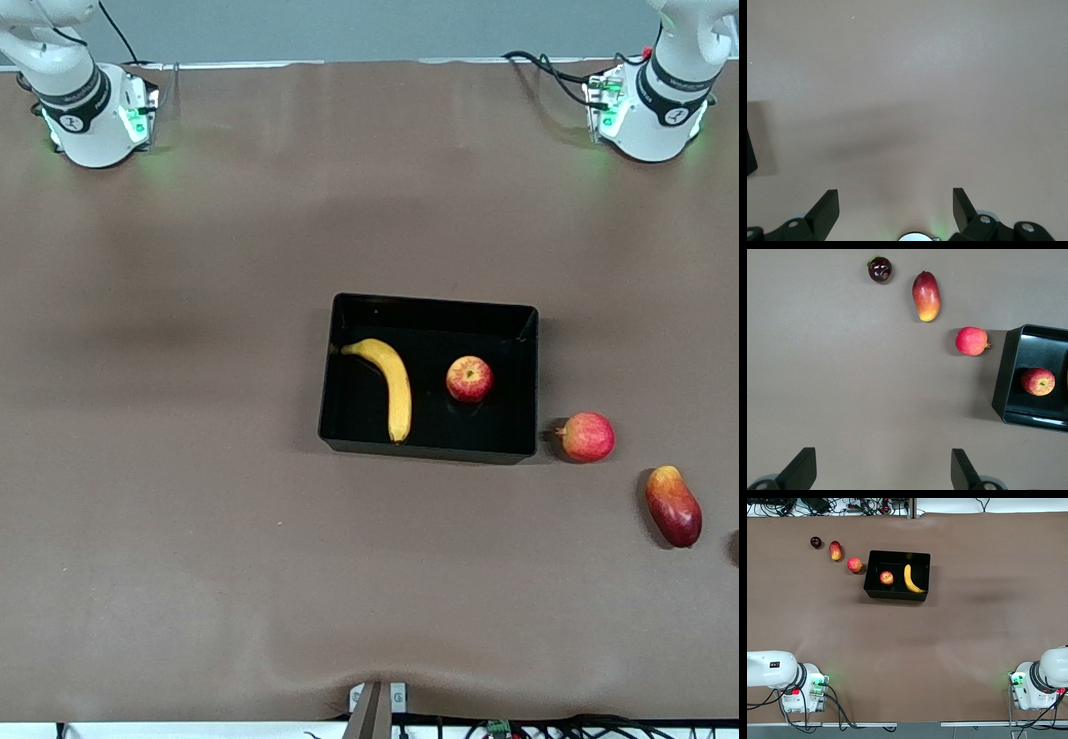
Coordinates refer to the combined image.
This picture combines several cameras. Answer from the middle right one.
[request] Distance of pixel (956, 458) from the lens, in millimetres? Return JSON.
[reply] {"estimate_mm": 137}
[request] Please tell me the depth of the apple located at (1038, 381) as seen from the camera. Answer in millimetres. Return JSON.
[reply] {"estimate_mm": 586}
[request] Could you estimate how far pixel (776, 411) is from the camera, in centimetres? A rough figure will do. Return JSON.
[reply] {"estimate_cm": 67}
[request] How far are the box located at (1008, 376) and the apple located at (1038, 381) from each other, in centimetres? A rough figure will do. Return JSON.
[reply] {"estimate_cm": 8}
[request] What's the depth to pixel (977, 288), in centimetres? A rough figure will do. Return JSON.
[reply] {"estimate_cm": 62}
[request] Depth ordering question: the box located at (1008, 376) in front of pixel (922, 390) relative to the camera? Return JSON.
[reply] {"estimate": true}
